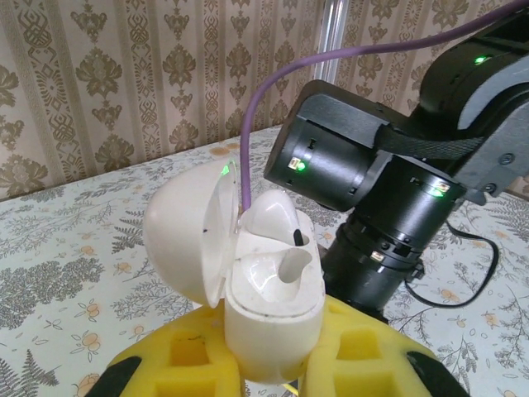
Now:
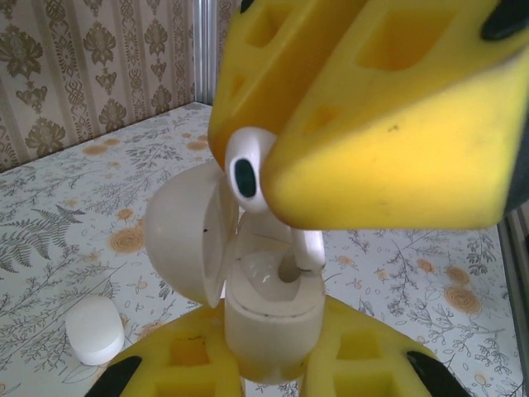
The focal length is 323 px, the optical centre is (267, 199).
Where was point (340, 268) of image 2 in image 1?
[442, 301]
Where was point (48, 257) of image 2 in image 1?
hidden
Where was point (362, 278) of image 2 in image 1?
[467, 317]
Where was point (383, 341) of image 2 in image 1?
on the gripper
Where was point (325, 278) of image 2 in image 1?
[424, 307]
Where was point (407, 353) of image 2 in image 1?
on the gripper
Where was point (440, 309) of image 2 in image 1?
out of view
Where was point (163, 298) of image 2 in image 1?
hidden
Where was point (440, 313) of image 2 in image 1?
out of view
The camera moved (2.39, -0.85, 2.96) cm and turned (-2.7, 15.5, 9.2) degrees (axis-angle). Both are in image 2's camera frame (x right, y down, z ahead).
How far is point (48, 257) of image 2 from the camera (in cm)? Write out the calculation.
In image 1: hidden, so can't triangulate
Estimated depth ≈ 35.9 cm
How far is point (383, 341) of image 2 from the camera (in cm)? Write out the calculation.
In image 1: it moves with the camera, so can't triangulate
Estimated depth ≈ 6.4 cm
